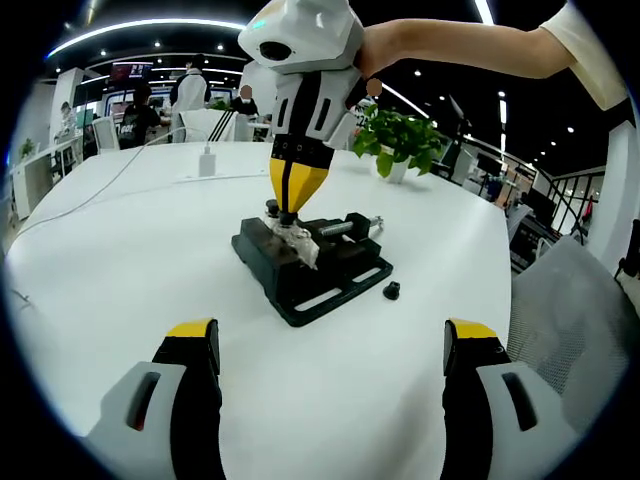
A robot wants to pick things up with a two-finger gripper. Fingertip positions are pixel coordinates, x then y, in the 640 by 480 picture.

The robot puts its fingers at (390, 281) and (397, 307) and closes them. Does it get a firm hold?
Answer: Yes

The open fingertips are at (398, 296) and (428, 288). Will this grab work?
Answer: No

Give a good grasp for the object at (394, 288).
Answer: [[372, 298], [407, 287]]

